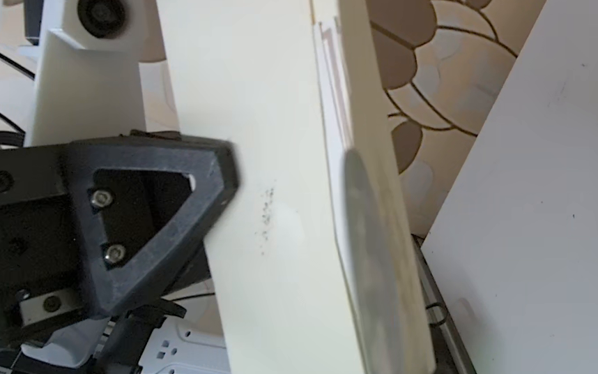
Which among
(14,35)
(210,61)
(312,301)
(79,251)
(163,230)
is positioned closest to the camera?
(312,301)

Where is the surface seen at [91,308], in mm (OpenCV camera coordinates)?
(-83, 46, 235)

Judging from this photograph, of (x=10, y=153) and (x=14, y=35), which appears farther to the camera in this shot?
(x=14, y=35)

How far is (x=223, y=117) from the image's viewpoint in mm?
186

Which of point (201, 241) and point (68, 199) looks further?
point (68, 199)

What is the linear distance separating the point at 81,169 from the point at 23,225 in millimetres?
30

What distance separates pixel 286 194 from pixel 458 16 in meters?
0.599

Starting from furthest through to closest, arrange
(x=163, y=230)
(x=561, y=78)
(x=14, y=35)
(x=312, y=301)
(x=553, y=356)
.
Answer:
(x=14, y=35), (x=561, y=78), (x=553, y=356), (x=163, y=230), (x=312, y=301)

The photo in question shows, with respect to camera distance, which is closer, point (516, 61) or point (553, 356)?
point (553, 356)

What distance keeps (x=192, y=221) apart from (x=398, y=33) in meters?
0.551

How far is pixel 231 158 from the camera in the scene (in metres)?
0.184

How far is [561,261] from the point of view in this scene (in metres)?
0.396

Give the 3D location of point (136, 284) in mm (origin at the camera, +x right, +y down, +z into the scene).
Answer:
(-62, 35, 220)

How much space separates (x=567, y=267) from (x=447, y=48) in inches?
15.44

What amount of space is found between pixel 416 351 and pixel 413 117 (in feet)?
2.158

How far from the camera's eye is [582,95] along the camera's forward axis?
0.438m

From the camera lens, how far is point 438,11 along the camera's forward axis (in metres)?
0.653

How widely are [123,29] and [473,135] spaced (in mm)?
589

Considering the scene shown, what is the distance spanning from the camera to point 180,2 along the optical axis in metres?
0.200

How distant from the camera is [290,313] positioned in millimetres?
169

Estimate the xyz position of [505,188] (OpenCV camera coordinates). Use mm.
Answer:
(251, 4, 530)

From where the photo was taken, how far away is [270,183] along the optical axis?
0.556 feet

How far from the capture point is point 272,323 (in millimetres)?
178
